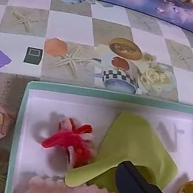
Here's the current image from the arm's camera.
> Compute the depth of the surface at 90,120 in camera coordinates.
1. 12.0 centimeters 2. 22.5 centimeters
2
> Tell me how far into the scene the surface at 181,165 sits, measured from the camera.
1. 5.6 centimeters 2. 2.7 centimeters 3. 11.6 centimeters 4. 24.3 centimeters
4
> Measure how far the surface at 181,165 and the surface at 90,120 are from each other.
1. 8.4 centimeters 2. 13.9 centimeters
2
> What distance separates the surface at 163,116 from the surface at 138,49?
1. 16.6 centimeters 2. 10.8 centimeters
2
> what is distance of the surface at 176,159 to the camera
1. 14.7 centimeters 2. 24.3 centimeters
2
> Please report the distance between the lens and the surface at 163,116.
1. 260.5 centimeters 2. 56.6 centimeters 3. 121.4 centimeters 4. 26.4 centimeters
4
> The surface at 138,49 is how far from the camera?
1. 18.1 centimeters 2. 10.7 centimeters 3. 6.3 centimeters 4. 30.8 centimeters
4
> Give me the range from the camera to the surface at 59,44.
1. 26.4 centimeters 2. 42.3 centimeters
1
